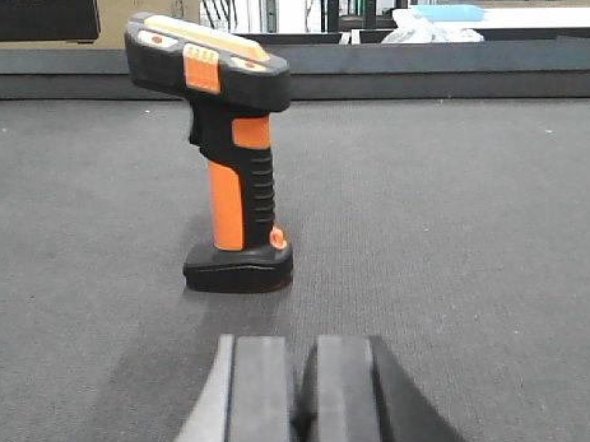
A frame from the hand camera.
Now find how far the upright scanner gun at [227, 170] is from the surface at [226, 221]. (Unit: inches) Best guess: 1.5 inches.
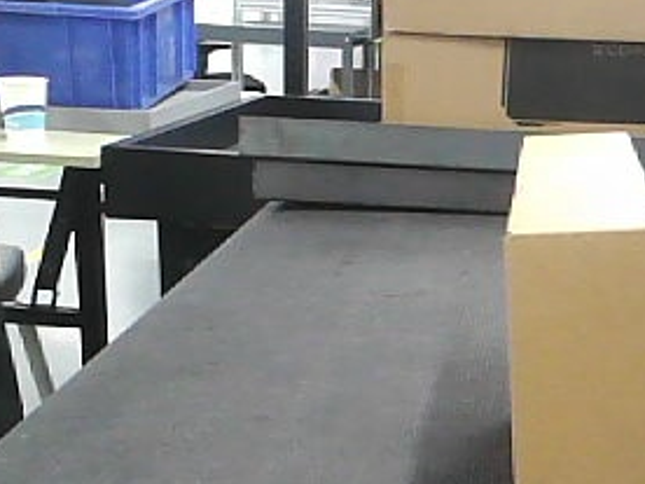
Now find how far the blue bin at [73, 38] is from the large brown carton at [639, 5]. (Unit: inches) Best guess: 46.0 inches.
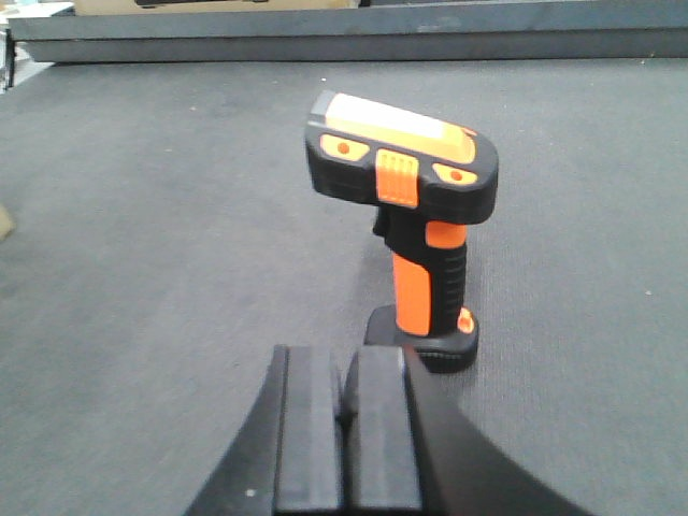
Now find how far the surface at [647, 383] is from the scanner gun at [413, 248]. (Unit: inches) Best guess: 7.0 inches.
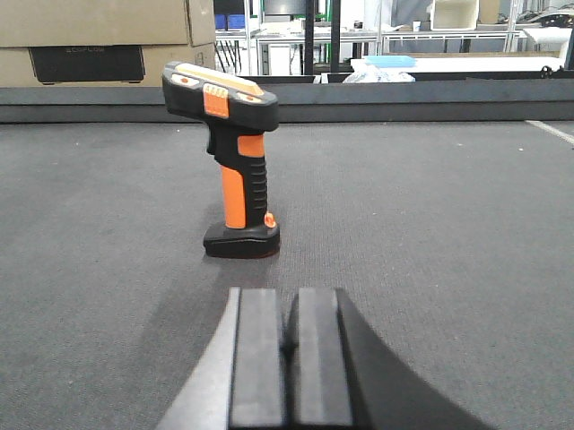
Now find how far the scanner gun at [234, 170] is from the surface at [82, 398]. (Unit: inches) Best guess: 8.6 inches.
